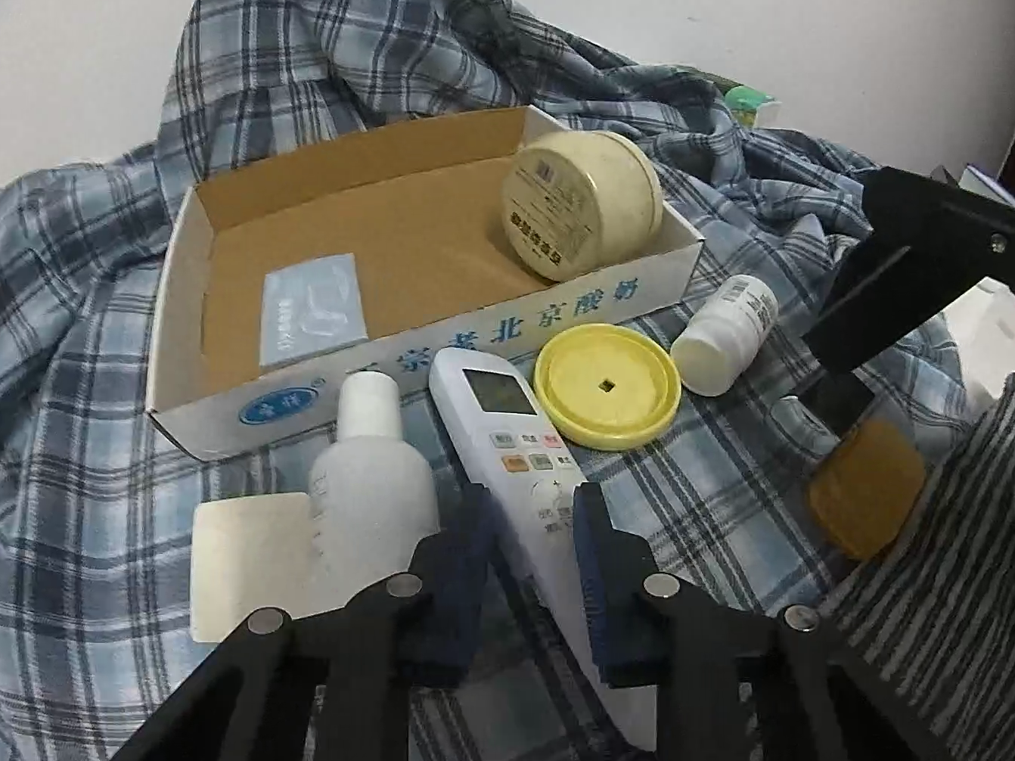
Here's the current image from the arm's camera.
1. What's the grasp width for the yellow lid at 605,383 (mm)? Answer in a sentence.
The width of the yellow lid at 605,383 is 56 millimetres.
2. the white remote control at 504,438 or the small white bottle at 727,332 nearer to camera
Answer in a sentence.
Between the white remote control at 504,438 and the small white bottle at 727,332, the lens is nearest to the white remote control.
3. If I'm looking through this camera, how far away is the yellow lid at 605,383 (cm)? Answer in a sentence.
Along the camera's viewing axis, the yellow lid at 605,383 is 17.8 centimetres out.
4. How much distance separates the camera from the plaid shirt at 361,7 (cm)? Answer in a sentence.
From the viewpoint of this photo, the plaid shirt at 361,7 is 19.3 centimetres away.
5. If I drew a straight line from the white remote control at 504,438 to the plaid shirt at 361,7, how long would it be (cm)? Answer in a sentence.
The direct distance between the white remote control at 504,438 and the plaid shirt at 361,7 works out to 25.4 centimetres.
